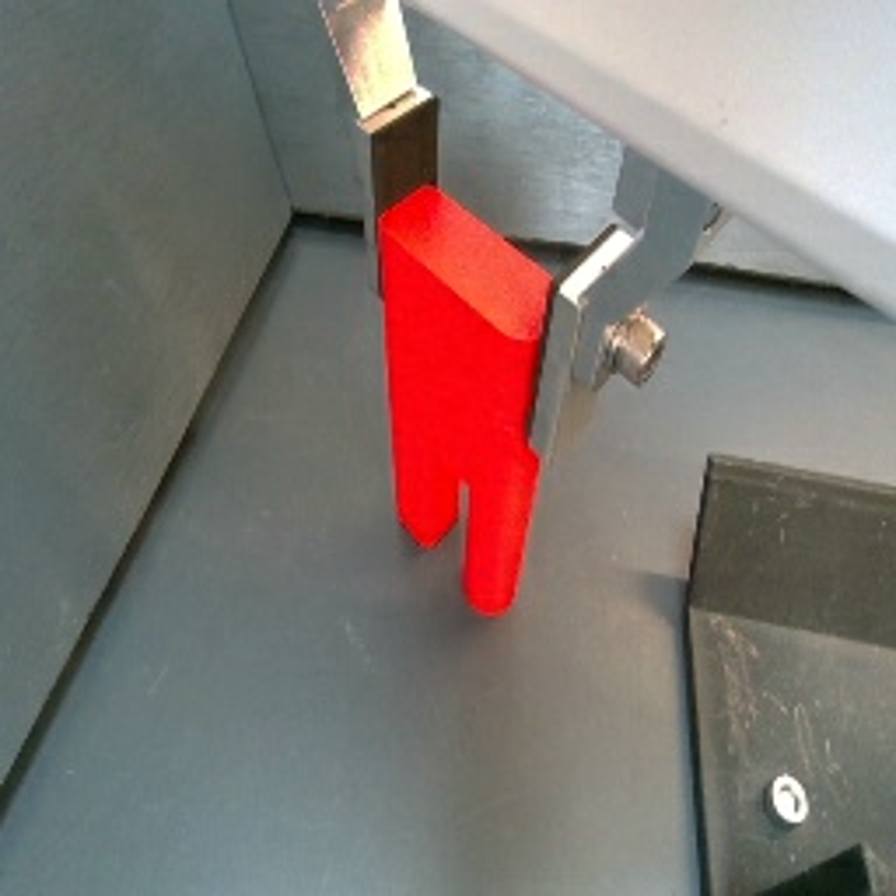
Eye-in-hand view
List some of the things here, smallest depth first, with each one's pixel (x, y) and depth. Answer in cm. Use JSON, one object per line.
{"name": "silver screw", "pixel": [635, 348], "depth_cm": 11.2}
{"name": "silver screw", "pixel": [785, 799], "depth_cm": 15.6}

